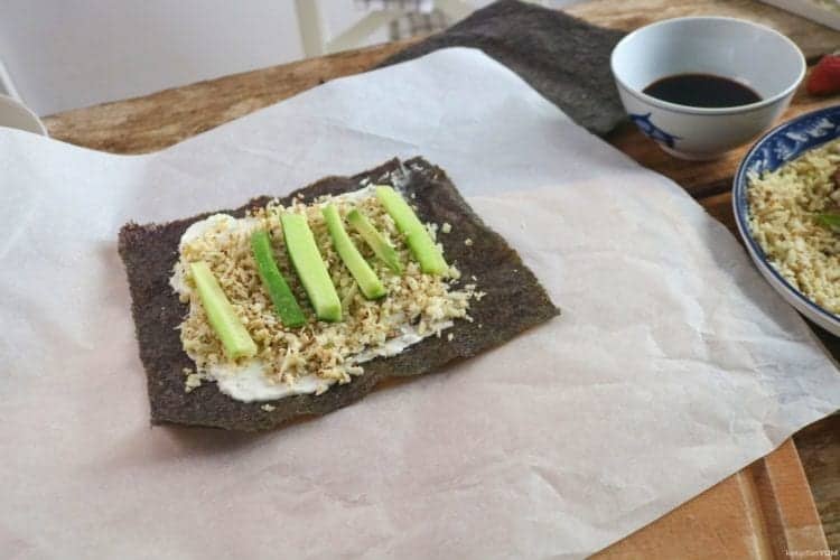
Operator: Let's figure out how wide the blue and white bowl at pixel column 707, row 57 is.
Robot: 11 cm
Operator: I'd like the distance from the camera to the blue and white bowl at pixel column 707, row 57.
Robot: 73 cm
